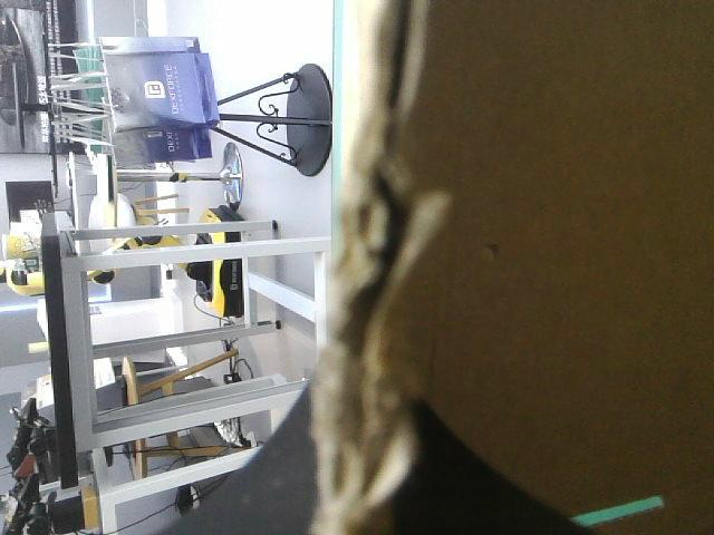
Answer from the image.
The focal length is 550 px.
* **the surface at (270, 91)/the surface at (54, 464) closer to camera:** surface at (54, 464)
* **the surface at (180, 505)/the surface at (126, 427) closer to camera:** surface at (126, 427)
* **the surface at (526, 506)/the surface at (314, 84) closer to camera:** surface at (526, 506)
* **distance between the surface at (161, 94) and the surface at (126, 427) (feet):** 5.5
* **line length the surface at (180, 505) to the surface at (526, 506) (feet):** 11.4
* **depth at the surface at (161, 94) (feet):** 9.7
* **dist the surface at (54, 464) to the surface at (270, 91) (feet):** 7.9
